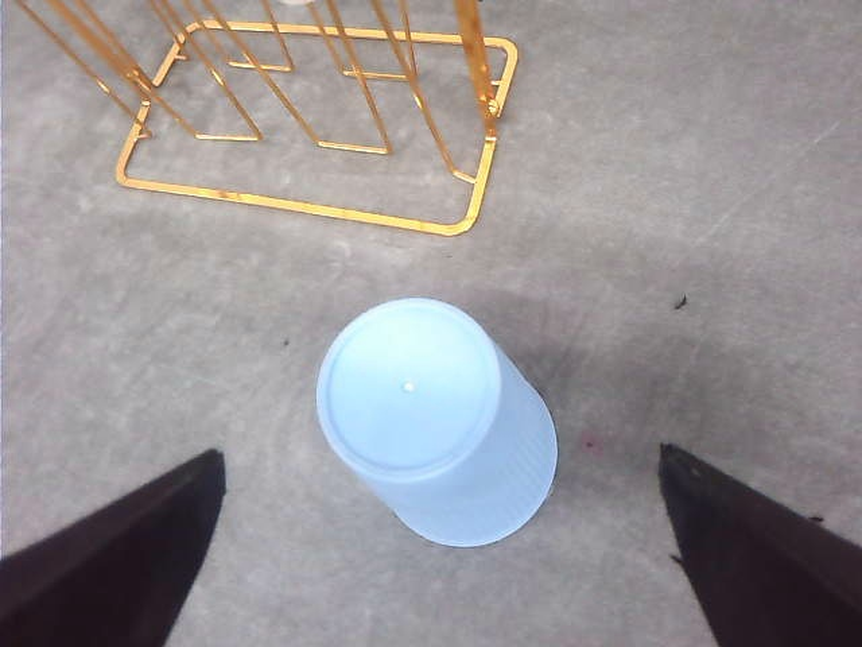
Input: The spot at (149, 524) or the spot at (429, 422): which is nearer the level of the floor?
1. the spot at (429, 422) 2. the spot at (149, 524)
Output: 1
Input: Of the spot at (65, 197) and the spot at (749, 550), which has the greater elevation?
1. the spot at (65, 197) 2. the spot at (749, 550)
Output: 2
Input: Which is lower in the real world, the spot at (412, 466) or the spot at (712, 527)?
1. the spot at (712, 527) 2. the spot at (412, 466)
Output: 2
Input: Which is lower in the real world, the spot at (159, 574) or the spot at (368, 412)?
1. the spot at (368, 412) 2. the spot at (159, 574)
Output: 1
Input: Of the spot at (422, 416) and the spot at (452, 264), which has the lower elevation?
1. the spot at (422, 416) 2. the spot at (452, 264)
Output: 2
